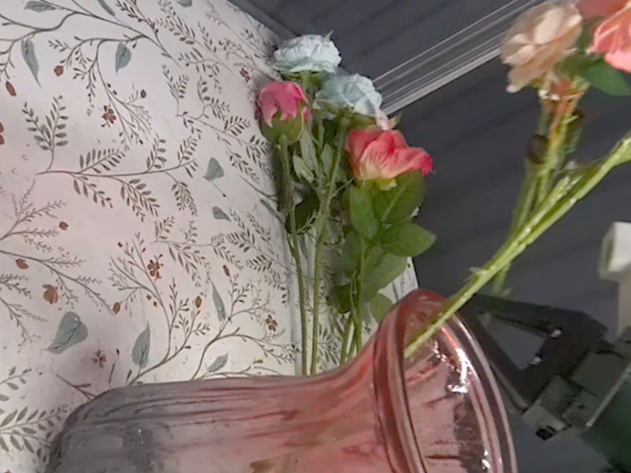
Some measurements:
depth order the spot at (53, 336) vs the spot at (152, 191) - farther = spot at (152, 191)
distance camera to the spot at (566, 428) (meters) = 0.412
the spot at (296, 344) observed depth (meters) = 0.581
